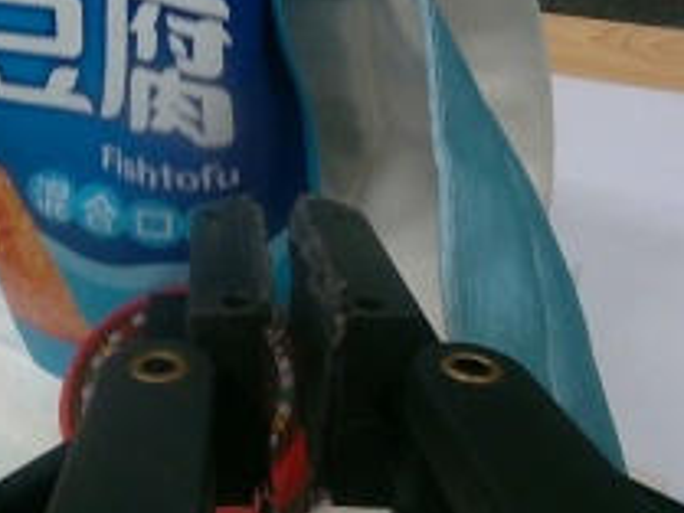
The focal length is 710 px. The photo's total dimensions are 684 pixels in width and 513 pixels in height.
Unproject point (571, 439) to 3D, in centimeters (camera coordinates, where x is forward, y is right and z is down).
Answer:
(6.6, 1.9, 1.5)

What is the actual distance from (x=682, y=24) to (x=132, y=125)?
158.8cm

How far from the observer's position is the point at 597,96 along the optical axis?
1.204 ft

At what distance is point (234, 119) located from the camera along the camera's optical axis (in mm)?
158

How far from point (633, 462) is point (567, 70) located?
0.237 meters

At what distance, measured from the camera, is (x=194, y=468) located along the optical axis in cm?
5.8

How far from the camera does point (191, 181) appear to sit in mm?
166

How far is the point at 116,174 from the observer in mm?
169

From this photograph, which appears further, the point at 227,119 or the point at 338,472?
the point at 227,119

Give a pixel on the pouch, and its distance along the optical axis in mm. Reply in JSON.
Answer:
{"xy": [83, 44], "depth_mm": 151}

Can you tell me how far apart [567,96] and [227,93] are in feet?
0.834

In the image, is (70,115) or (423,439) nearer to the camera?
(423,439)

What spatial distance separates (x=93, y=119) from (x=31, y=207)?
0.132 ft

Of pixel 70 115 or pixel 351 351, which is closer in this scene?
pixel 351 351

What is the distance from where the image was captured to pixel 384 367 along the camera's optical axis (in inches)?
3.18

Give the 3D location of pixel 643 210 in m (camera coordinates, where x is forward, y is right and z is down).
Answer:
(0.321, 0.121, -0.019)

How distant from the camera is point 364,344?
0.080 meters

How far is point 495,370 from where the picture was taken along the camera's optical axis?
0.247ft
